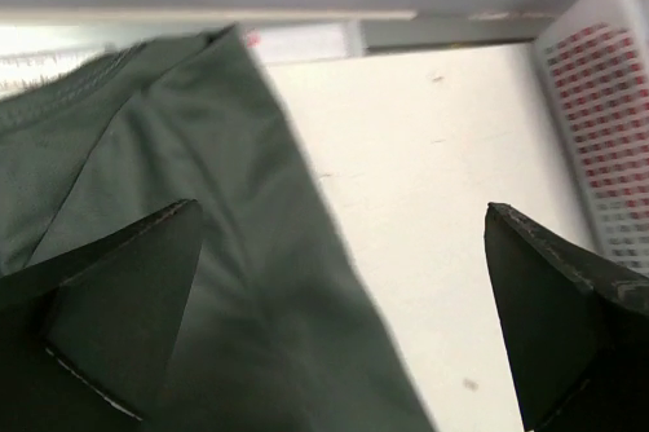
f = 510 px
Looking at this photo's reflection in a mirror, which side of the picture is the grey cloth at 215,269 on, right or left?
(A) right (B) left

(A) right

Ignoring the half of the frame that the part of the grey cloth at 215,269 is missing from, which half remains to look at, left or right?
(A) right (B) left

(B) left

